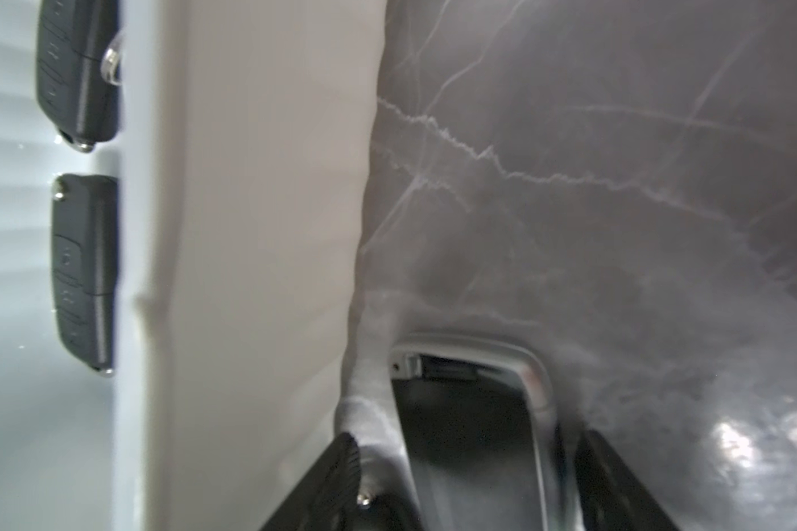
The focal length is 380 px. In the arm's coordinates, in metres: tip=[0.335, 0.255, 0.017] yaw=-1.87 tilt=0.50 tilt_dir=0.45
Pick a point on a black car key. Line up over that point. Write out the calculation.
Black car key: at (85, 195)
Spot straight below the gripper: (462, 442)
Error right in the image ≈ -0.131 m
Error up in the image ≈ 0.058 m
Image right, in the arm's axes = (cos(yaw), sin(yaw)) = (cos(-1.87), sin(-1.87)) = (-0.295, -0.956)
Image up, in the arm's axes = (-sin(yaw), cos(yaw)) = (0.956, -0.295)
Move = error right · image right + error up · image up = -0.131 · (-0.295, -0.956) + 0.058 · (0.956, -0.295) = (0.094, 0.108) m
Target = tip + move = (0.335, 0.255) + (0.094, 0.108) = (0.429, 0.363) m
Length of the move = √(0.094² + 0.108²) = 0.143 m
Lined up already (within 0.02 m)? 0.143 ≥ 0.02, so no
